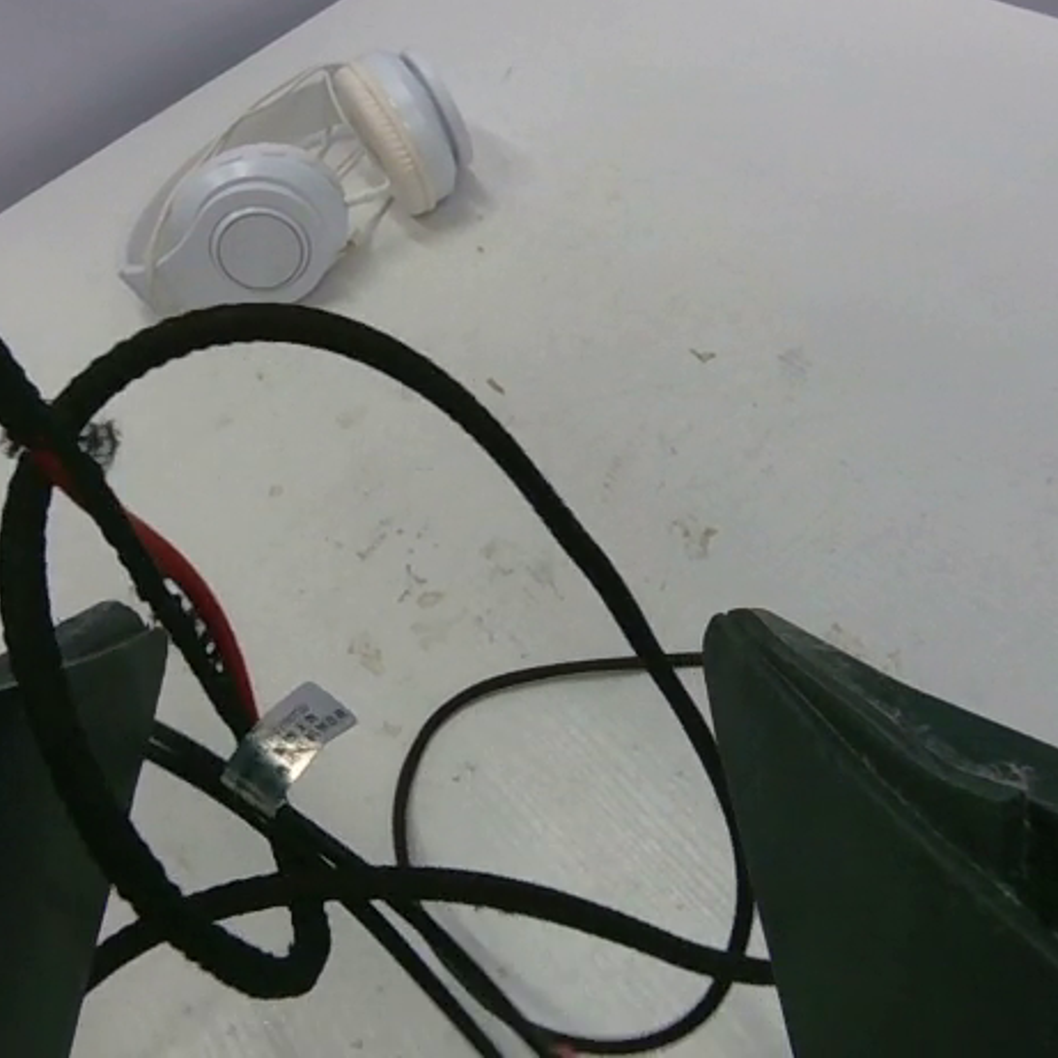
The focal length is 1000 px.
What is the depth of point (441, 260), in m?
0.519
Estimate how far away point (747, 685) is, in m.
0.129
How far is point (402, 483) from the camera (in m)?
0.436
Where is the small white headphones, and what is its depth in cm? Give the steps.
Position in the image: (244, 226)
Edges: (140, 295), (443, 87)
Apparent size = √((443 − 140)² + (295 − 87)²) = 368 px
True size ≈ 18.7 cm
Distance from the camera = focal length × true size / apparent size = 1000 × 18.7 / 368 = 50.8 cm
